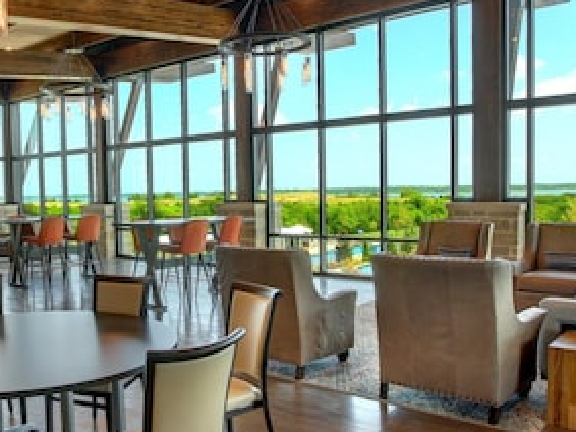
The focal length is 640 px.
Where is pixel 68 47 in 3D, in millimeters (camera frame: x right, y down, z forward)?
(-3870, -2945, 10830)

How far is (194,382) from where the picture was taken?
2128mm

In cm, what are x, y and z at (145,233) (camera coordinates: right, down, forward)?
(-175, 21, 759)

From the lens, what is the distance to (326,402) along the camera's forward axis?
4.08 m

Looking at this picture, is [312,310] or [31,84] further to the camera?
[31,84]

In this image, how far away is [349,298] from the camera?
4867 mm

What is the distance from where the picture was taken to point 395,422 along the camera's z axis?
377 centimetres

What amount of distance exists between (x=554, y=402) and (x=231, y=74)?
24.0ft

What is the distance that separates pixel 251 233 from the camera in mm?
9716

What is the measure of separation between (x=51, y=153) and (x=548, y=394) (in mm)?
11956

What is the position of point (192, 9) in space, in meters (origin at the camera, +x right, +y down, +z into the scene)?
(-1.29, -2.72, 8.39)

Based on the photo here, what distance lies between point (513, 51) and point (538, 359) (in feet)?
14.6

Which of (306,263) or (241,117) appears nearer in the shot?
(306,263)

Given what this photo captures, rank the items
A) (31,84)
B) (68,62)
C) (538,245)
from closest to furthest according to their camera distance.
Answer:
(538,245) < (68,62) < (31,84)

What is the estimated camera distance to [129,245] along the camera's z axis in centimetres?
1248

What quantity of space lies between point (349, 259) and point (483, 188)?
237 cm

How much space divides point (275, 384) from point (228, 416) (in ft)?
5.32

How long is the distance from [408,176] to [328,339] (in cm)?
442

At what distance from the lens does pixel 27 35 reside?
10.1m

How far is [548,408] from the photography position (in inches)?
150

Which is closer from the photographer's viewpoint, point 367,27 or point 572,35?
point 572,35

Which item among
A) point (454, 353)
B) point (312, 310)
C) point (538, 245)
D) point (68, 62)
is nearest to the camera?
point (454, 353)

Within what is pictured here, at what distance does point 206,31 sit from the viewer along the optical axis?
8537 mm
